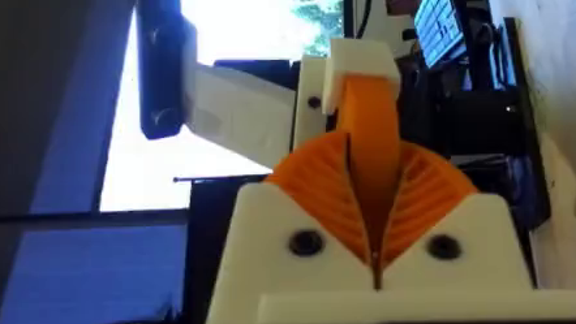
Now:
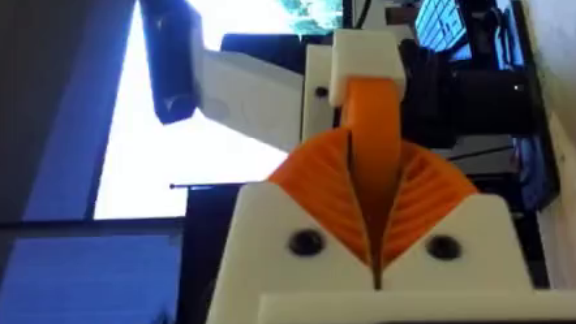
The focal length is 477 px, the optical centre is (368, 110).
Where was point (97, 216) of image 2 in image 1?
[102, 209]
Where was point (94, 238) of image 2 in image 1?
[101, 230]
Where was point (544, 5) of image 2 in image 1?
[535, 27]
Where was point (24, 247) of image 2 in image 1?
[32, 239]
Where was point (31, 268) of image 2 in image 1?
[39, 260]
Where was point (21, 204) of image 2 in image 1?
[28, 199]
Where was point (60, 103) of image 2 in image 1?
[63, 96]
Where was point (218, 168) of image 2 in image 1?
[221, 160]
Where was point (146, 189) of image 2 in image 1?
[150, 182]
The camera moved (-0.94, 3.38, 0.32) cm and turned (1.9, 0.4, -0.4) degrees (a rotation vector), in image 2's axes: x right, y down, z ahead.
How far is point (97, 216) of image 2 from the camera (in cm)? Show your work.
In image 1: (102, 209)
Lens distortion: small
Corrected for the turn = (102, 209) rotated by (-1.9, -0.4, 0.4) degrees = (95, 224)
Shift in y = 224 - 216 = 8 px, too small to triangulate
Estimated depth ≈ 219.0 cm
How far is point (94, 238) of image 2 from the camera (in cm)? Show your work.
In image 1: (101, 230)
Lens distortion: small
Corrected for the turn = (101, 230) rotated by (-1.9, -0.4, 0.4) degrees = (93, 246)
Shift in y = 246 - 238 = 8 px, too small to triangulate
Estimated depth ≈ 211.5 cm
